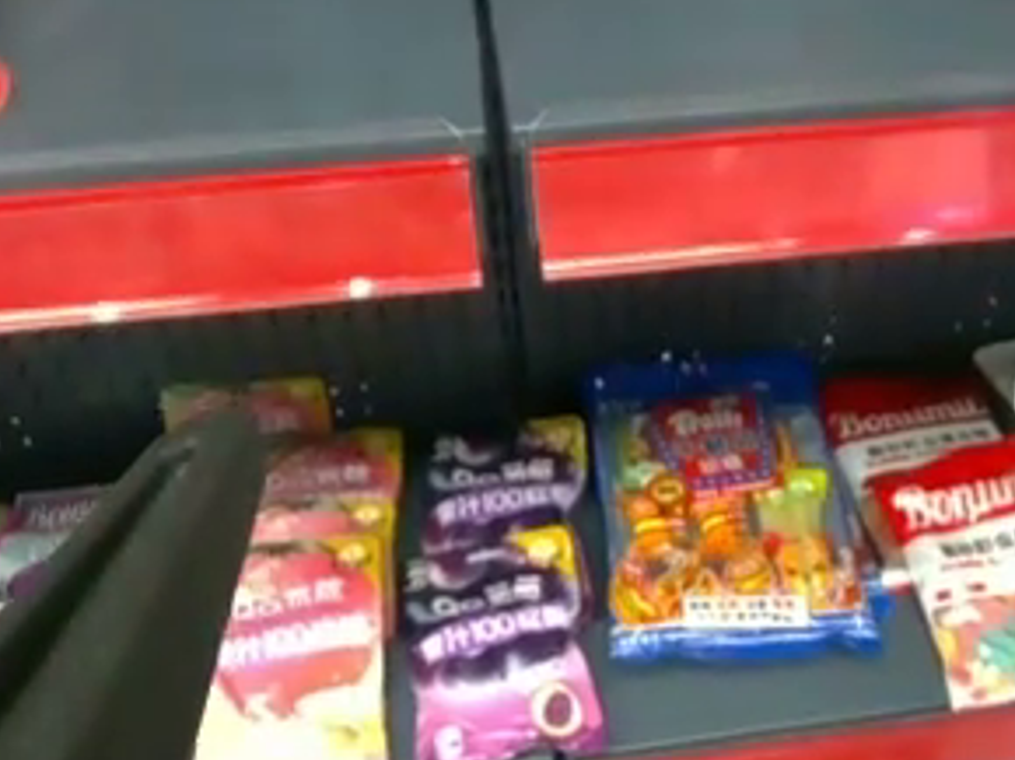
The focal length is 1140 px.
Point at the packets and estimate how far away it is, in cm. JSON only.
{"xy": [715, 513], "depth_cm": 72.0}
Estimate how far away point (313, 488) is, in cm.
75.4
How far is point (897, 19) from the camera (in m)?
0.383
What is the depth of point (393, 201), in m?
0.344
